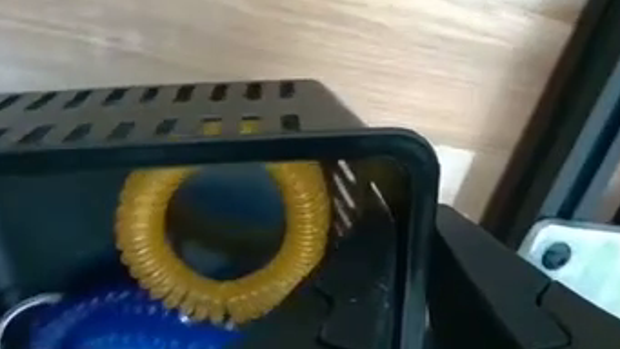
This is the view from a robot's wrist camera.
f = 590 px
camera range to pixel (200, 62): 144 mm.
pixel (70, 33)-pixel (613, 249) closer to camera: Pixel (70, 33).
pixel (137, 208) range from camera: 135 mm.
